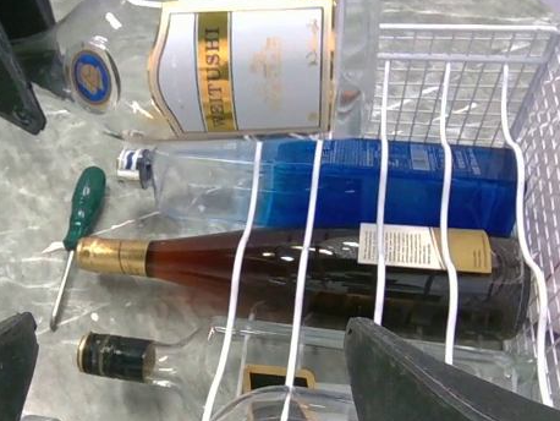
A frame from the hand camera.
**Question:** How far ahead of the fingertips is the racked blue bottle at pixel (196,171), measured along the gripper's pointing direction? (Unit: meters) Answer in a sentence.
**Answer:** The approach-axis offset between the TCP and the racked blue bottle at pixel (196,171) is 0.257m.

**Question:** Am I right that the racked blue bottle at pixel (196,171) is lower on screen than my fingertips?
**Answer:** No.

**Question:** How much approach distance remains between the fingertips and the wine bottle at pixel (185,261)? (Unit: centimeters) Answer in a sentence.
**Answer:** The along-axis distance from the fingertips to the wine bottle at pixel (185,261) works out to 17.6cm.

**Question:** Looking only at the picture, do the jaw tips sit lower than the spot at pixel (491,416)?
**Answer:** No.

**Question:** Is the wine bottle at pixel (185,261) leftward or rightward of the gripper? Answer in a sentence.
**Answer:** To reach the wine bottle at pixel (185,261), the hand has to go left.

